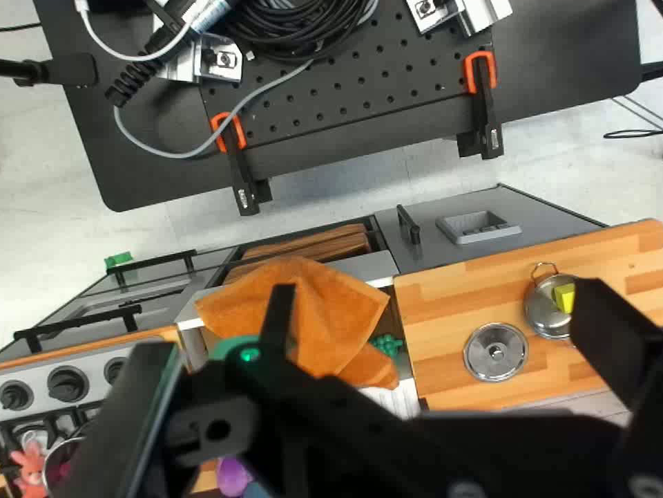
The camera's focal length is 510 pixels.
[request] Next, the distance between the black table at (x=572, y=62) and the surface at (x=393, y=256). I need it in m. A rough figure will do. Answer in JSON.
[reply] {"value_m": 0.41}
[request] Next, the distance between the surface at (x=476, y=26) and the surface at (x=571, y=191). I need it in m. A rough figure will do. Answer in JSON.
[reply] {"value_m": 0.91}
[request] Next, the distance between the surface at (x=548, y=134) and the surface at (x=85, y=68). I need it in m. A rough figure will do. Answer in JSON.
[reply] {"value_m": 1.05}
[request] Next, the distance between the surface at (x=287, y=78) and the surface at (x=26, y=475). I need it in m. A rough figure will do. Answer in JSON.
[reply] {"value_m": 0.68}
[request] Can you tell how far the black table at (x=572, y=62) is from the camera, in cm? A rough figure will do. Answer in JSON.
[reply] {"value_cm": 51}
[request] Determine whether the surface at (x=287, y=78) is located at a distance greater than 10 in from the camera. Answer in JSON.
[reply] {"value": true}
